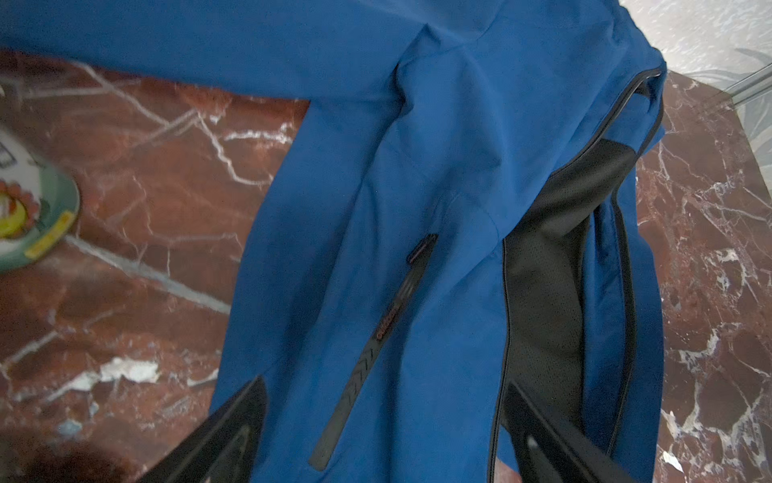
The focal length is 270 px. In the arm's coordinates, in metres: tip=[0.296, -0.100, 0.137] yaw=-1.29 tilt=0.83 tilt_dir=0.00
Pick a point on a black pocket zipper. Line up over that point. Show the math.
Black pocket zipper: at (419, 255)
Going straight down, the gripper lands at: (338, 367)
Error right in the picture ≈ 0.062 m
Error up in the picture ≈ 0.079 m
Picture right, in the arm's axes = (cos(yaw), sin(yaw)) = (cos(-1.29), sin(-1.29)) = (0.277, -0.961)
Picture up, in the arm's axes = (-sin(yaw), cos(yaw)) = (0.961, 0.277)
Move = error right * picture right + error up * picture up = 0.062 * (0.277, -0.961) + 0.079 * (0.961, 0.277) = (0.093, -0.038) m
New position = tip + move = (0.296, -0.100) + (0.093, -0.038) = (0.389, -0.138) m
Distance to move = sqrt(0.093^2 + (-0.038)^2) = 0.100 m
Already lined up (within 0.02 m)? 0.100 >= 0.02, so no
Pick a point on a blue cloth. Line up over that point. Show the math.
Blue cloth: at (459, 94)
Going straight down, the gripper lands at: (338, 367)
Error right in the picture ≈ 0.093 m
Error up in the picture ≈ 0.211 m
Picture right, in the arm's axes = (cos(yaw), sin(yaw)) = (cos(-1.29), sin(-1.29)) = (0.277, -0.961)
Picture up, in the arm's axes = (-sin(yaw), cos(yaw)) = (0.961, 0.277)
Move = error right * picture right + error up * picture up = 0.093 * (0.277, -0.961) + 0.211 * (0.961, 0.277) = (0.229, -0.031) m
New position = tip + move = (0.296, -0.100) + (0.229, -0.031) = (0.525, -0.131) m
Distance to move = sqrt(0.229^2 + (-0.031)^2) = 0.231 m
Already lined up (within 0.02 m)? 0.231 >= 0.02, so no
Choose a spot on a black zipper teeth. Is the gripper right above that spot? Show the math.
Black zipper teeth: at (652, 73)
Going straight down, the gripper lands at: (338, 367)
Error right in the picture ≈ 0.319 m
Error up in the picture ≈ 0.271 m
Picture right, in the arm's axes = (cos(yaw), sin(yaw)) = (cos(-1.29), sin(-1.29)) = (0.277, -0.961)
Picture up, in the arm's axes = (-sin(yaw), cos(yaw)) = (0.961, 0.277)
Move = error right * picture right + error up * picture up = 0.319 * (0.277, -0.961) + 0.271 * (0.961, 0.277) = (0.349, -0.231) m
New position = tip + move = (0.296, -0.100) + (0.349, -0.231) = (0.645, -0.331) m
Distance to move = sqrt(0.349^2 + (-0.231)^2) = 0.419 m
Lined up (within 0.02 m)? 0.419 >= 0.02, so no
